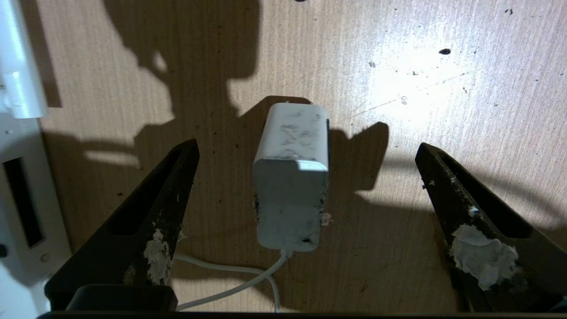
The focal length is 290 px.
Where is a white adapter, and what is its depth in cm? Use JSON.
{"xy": [290, 169], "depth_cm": 10.6}
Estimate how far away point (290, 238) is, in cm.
13.0
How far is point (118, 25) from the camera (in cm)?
15.0
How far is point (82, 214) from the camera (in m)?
0.20
